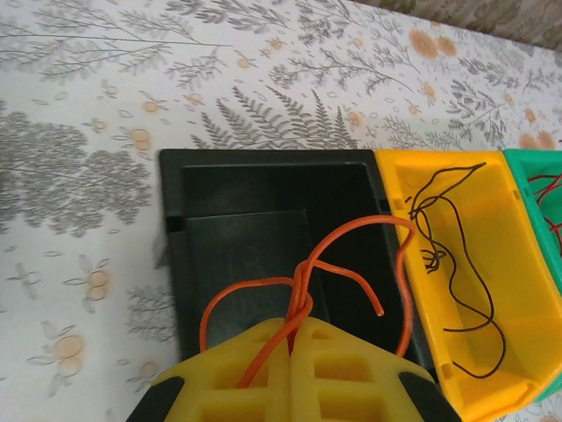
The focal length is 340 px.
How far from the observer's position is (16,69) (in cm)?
21.1

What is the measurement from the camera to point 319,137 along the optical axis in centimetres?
28.8

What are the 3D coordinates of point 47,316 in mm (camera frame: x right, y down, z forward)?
(-125, 56, 179)

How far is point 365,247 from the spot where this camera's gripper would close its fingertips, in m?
0.113

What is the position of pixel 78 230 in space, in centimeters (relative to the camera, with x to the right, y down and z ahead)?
(-11.9, 1.1, 19.7)

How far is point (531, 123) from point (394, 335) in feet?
1.299

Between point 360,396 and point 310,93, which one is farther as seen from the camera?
point 310,93

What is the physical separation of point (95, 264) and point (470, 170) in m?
0.254

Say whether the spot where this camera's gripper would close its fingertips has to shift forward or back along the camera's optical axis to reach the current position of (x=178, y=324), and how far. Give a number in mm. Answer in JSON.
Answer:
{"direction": "forward", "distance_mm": 37}

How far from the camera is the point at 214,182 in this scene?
17.3 centimetres

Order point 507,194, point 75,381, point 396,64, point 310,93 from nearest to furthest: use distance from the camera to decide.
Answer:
point 75,381, point 507,194, point 310,93, point 396,64

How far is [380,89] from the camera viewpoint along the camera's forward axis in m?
0.337

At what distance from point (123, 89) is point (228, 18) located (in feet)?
0.386

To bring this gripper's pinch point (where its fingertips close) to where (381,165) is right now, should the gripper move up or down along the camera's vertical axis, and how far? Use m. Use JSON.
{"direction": "up", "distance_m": 0.061}

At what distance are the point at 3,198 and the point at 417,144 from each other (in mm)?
326

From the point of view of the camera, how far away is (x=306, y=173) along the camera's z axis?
188mm

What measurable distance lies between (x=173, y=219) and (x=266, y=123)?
0.501 feet

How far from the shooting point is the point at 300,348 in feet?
0.243

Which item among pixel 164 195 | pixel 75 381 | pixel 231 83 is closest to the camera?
pixel 164 195

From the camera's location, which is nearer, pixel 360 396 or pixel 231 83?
pixel 360 396

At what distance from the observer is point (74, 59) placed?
0.747ft

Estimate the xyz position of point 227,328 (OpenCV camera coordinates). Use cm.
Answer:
(-3.4, 7.1, 20.9)

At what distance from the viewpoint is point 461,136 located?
364 mm

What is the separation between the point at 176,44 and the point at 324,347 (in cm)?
26.3

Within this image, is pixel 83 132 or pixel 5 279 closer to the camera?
pixel 5 279

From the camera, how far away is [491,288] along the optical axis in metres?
0.253

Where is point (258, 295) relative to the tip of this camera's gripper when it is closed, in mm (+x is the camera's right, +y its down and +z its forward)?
(-18, 20, 129)
